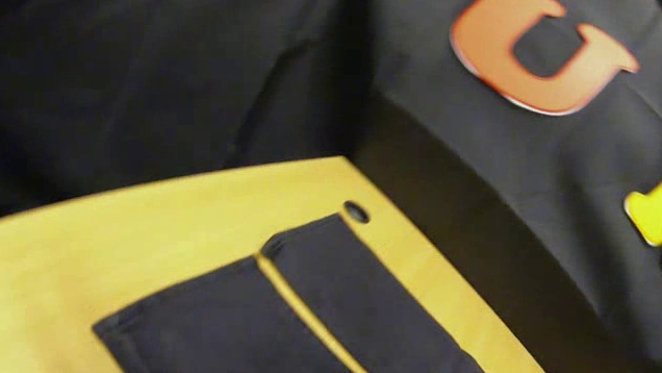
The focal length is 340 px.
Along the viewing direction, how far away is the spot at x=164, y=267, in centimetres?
26.4 cm.
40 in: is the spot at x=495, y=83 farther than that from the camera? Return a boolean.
False
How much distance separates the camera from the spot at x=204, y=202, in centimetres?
36.5 cm.
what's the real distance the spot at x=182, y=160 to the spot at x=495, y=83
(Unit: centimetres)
69.8 cm.
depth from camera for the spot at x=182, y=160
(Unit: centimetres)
76.4 cm.
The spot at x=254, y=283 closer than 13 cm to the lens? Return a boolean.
False
